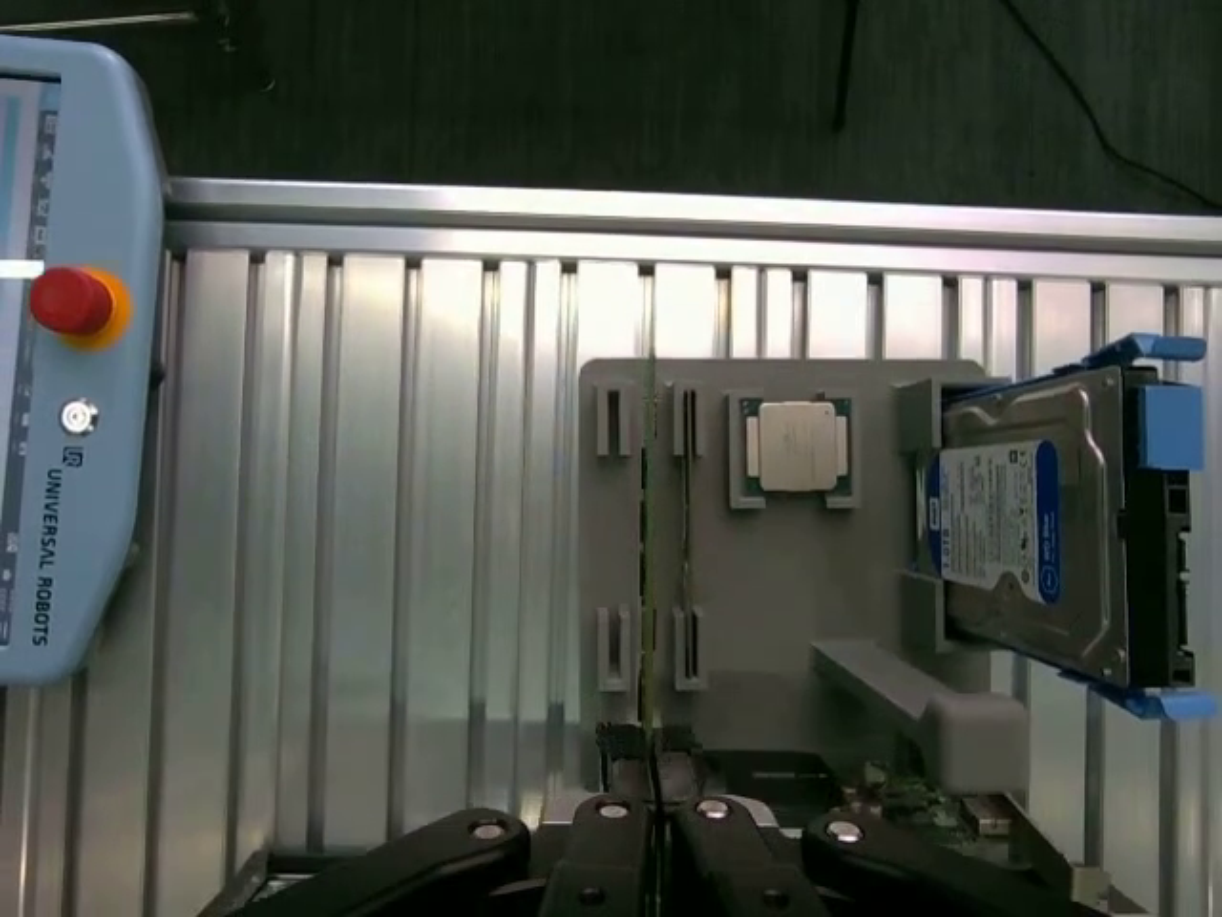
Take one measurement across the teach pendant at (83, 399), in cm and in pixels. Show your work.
Real size ≈ 28.3 cm
Opposite edges: (83, 42), (83, 658)
Size in pixels = 658 − 42 = 616 px
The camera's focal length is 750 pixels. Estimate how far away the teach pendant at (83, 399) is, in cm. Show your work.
Depth = focal length × real size / size in pixels = 750 × 28.3 / 616 = 34.5 cm
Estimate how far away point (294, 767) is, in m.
0.373
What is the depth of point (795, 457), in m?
0.365
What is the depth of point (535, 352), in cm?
38.5
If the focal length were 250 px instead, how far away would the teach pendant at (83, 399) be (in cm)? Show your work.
Depth = focal length × real size / size in pixels = 250 × 28.3 / 616 = 11.5 cm
